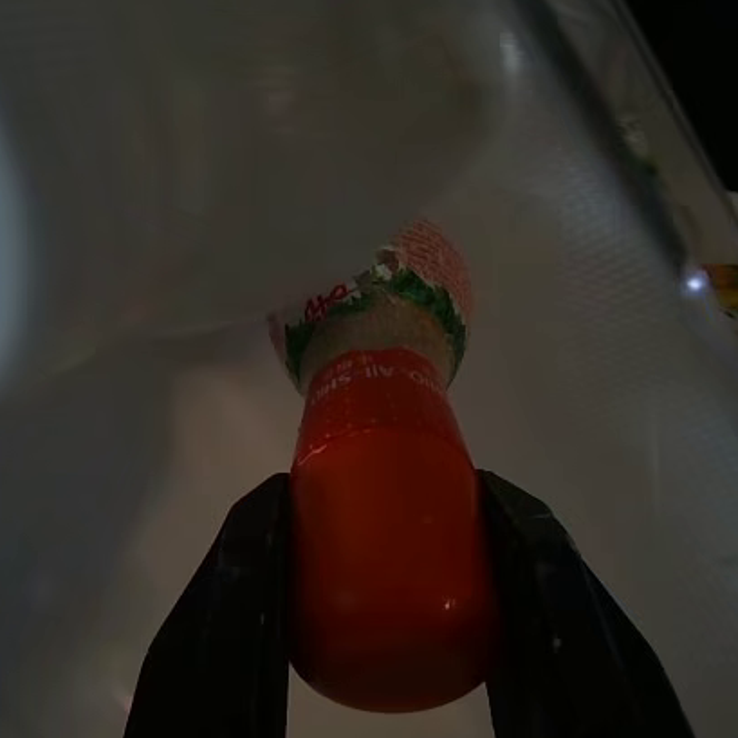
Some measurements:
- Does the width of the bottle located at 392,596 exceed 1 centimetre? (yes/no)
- Yes.
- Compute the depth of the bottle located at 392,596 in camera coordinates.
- Maybe 79 millimetres.
